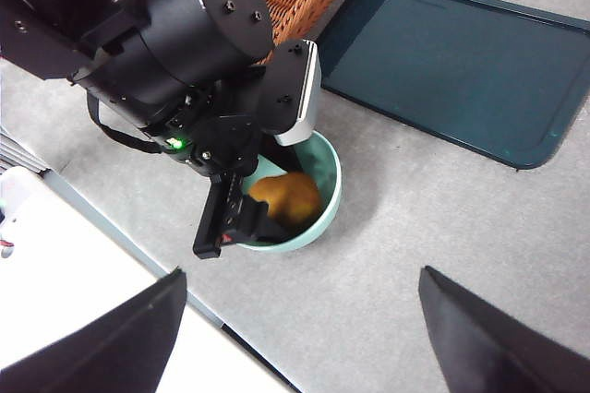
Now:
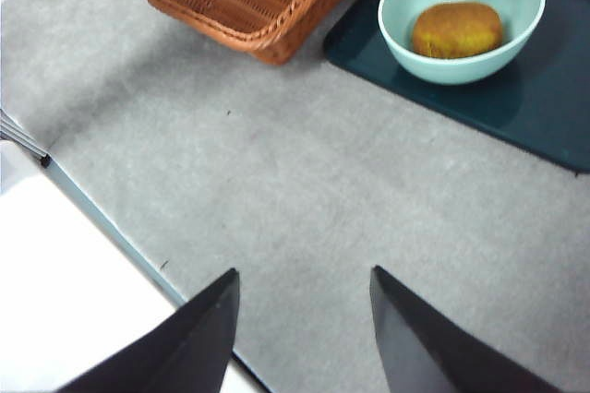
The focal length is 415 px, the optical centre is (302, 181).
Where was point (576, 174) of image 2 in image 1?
[517, 170]
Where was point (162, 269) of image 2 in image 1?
hidden
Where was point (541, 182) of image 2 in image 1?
[488, 178]
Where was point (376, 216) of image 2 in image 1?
[354, 215]
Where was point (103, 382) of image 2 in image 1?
on the gripper
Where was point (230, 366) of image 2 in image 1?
[240, 350]
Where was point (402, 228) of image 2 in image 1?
[376, 224]
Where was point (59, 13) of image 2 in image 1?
hidden
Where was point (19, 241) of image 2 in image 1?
[43, 257]
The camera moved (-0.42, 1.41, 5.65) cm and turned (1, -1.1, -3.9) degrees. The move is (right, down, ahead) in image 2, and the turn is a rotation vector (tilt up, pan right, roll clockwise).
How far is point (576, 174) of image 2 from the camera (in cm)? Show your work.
Match in image 1: (517, 170)
Lens distortion: small
With the camera's turn undone = (517, 170) rotated by (-1, 1.1, 3.9) degrees = (527, 192)
Disparity in x = 527 - 576 = -49 px
Pixels from centre = 527 - 302 = 225 px
Depth = (focal length × move right - pixels from centre × move ahead) / disparity = (415 × (-0.42) - 225 × 5.65) / (-49) = (-174.3 - 1271.25) / (-49) = -1445.55 / (-49) = 29.5 cm
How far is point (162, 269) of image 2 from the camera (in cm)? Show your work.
Match in image 1: hidden, so can't triangulate
Depth by eye ≈ 35.7 cm
